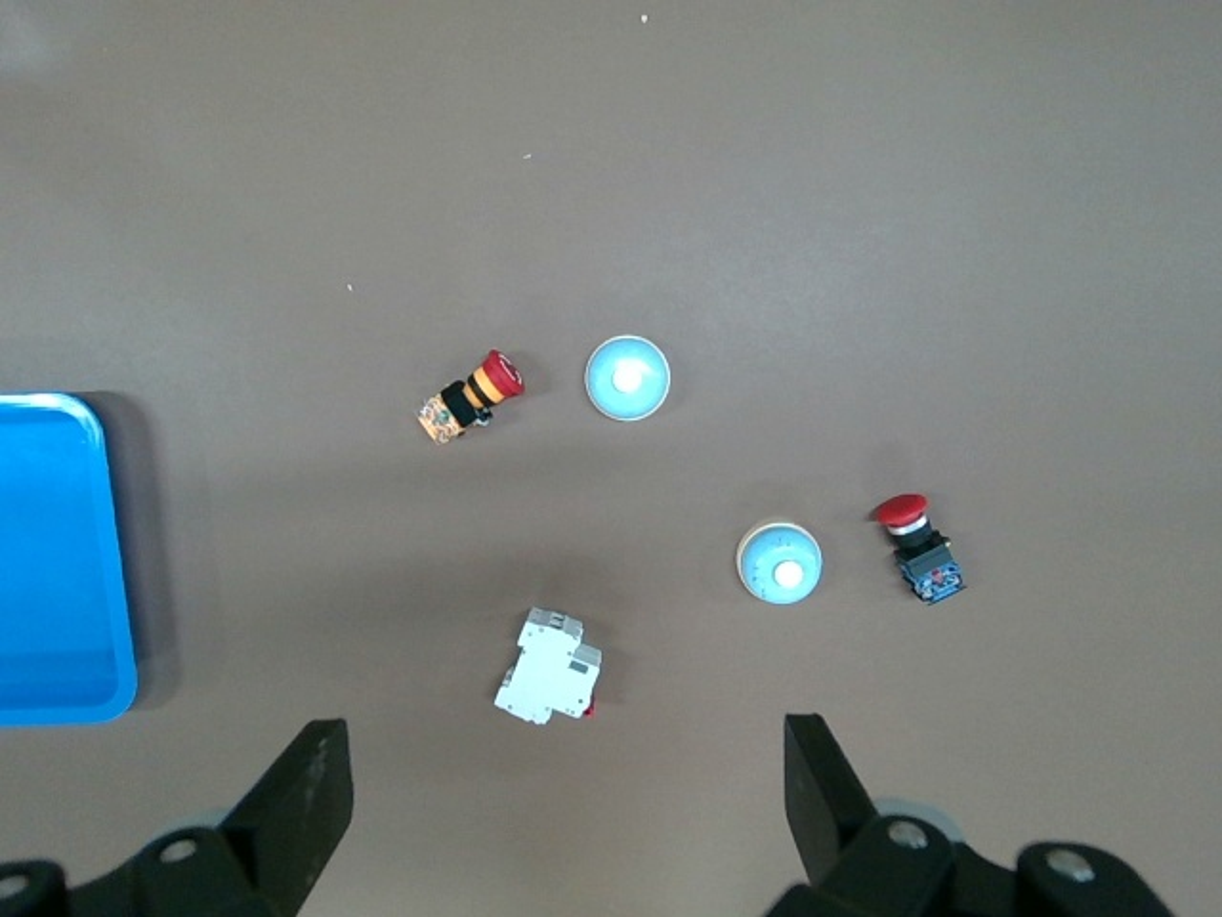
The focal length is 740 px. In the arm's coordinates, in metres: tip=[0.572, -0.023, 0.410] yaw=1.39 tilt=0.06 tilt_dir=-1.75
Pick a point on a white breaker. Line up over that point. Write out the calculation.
White breaker: pixel (554, 677)
Going straight down, the gripper lands at: (626, 476)
Gap right in the picture ≈ -0.053 m
Gap up in the picture ≈ -0.149 m
Picture right, in the arm's axes = (cos(yaw), sin(yaw)) = (cos(1.39), sin(1.39)) = (0.180, 0.984)
Picture up, in the arm's axes = (-sin(yaw), cos(yaw)) = (-0.984, 0.180)
Move = gap right × picture right + gap up × picture up = -0.053 × (0.180, 0.984) + (-0.149) × (-0.984, 0.180) = (0.137, -0.079) m
Target = tip + move = (0.572, -0.023) + (0.137, -0.079) = (0.709, -0.102) m
Length of the move = √(0.137² + (-0.079)²) = 0.158 m
Already lined up (within 0.02 m)? 0.158 ≥ 0.02, so no
